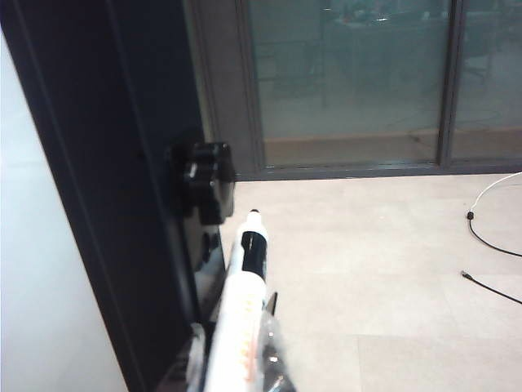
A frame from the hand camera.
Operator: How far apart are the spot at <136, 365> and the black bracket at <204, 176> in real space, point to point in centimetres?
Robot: They're about 6.4 centimetres apart.
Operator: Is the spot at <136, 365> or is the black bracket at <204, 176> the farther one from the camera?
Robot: Farther: the spot at <136, 365>
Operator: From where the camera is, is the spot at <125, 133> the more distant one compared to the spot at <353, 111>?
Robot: No.
